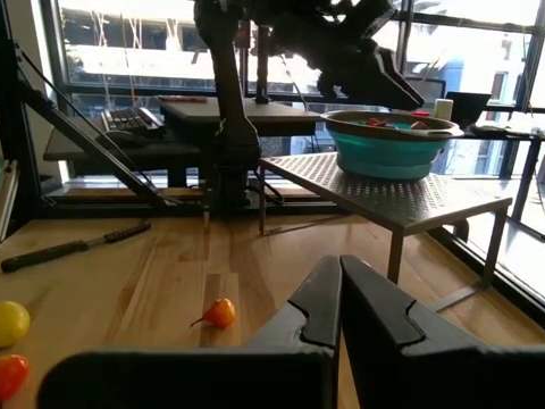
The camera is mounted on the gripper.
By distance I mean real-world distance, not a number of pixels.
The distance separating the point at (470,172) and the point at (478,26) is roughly one hundred thirty-nine centimetres.
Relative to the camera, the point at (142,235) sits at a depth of sixty-five centimetres.
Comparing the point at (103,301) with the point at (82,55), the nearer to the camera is the point at (103,301).
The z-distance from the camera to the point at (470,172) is three hundred fifty-nine centimetres.
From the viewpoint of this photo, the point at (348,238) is sixty-six centimetres away.
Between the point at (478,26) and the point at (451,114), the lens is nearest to the point at (451,114).
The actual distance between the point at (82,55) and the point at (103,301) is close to three hundred forty centimetres.
